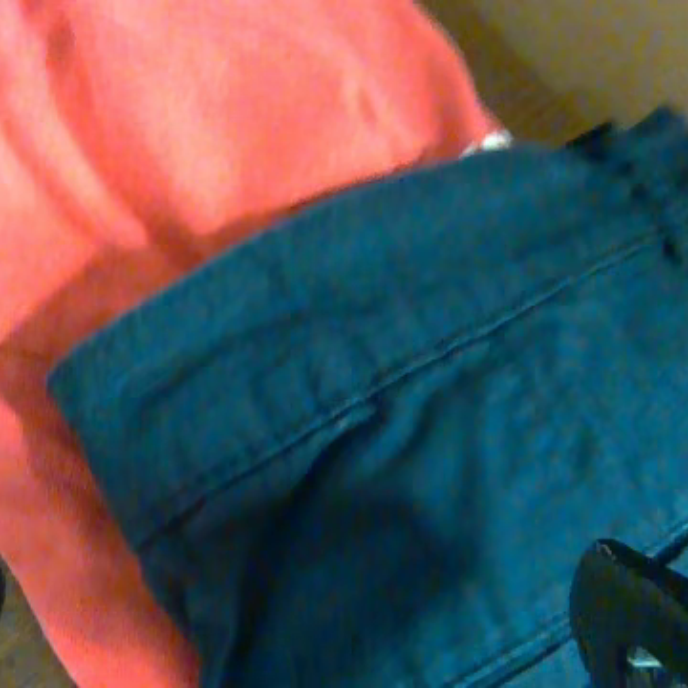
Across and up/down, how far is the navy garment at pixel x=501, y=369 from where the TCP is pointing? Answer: Right by 4.5 centimeters / up by 1.2 centimeters
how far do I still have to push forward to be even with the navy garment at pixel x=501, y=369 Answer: 4.4 centimeters
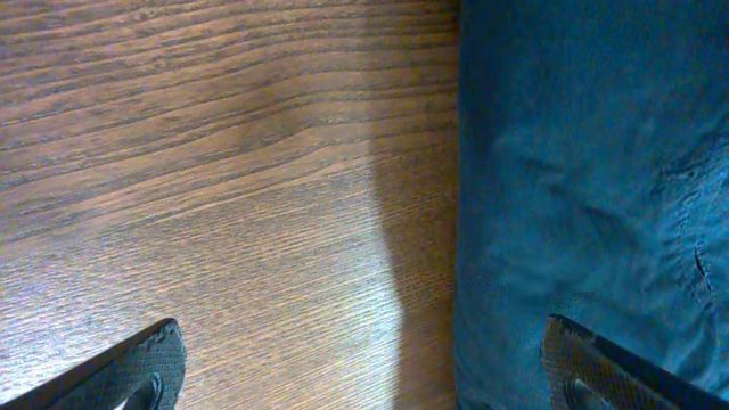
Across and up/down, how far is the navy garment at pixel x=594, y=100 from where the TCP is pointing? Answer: Right by 9.3 centimeters / up by 4.5 centimeters
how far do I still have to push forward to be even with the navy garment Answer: 8.1 centimeters
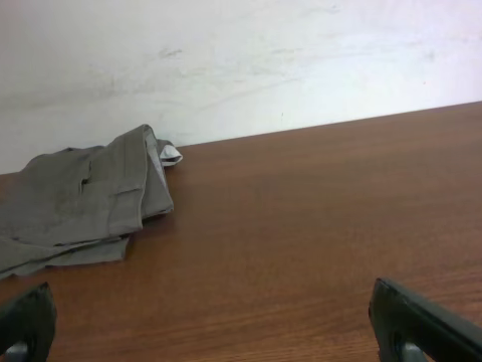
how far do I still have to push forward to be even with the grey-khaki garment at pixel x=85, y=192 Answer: 31.6 centimeters
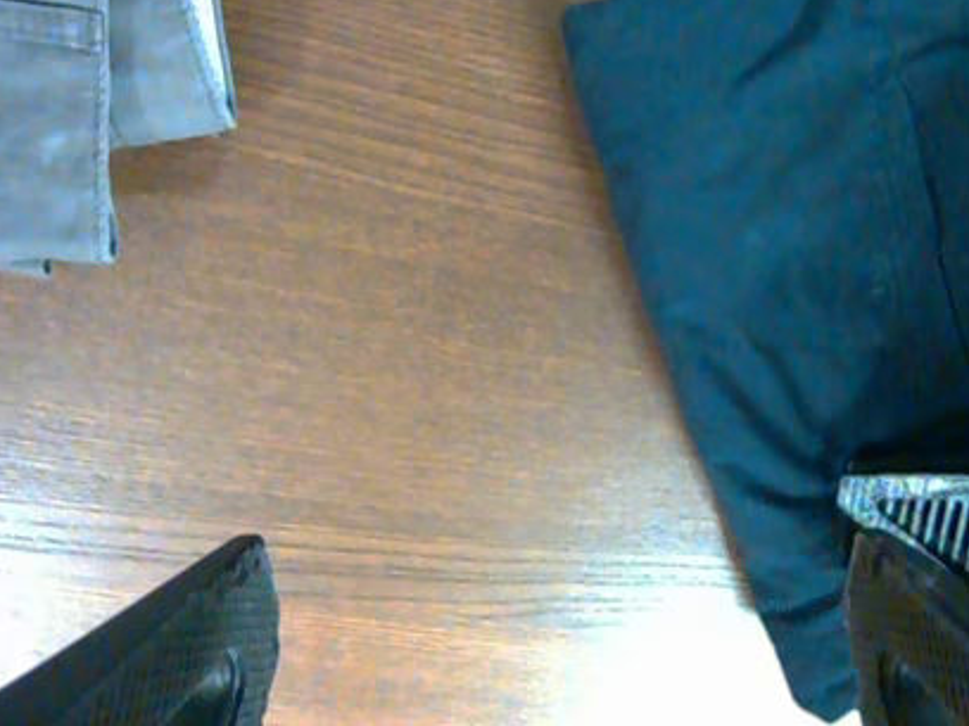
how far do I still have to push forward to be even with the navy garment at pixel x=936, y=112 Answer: 23.8 centimeters
